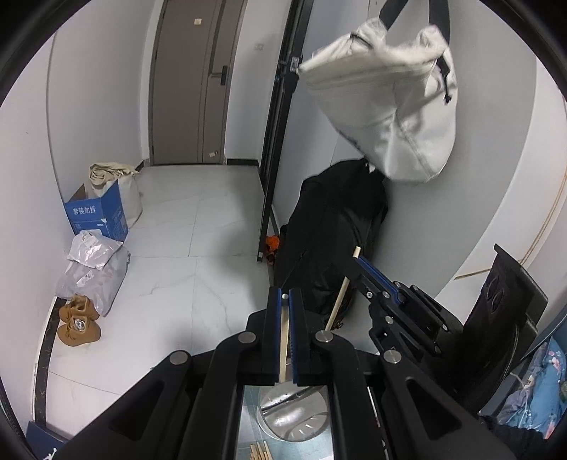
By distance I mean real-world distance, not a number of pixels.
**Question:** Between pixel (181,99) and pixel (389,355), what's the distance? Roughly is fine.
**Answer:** ~2.4 meters

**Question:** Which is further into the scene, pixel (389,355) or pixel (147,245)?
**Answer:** pixel (147,245)

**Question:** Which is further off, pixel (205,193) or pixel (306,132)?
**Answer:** pixel (205,193)

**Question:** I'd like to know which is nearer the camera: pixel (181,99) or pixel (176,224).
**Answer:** pixel (176,224)

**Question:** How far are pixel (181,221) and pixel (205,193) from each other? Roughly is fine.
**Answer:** ~0.4 meters

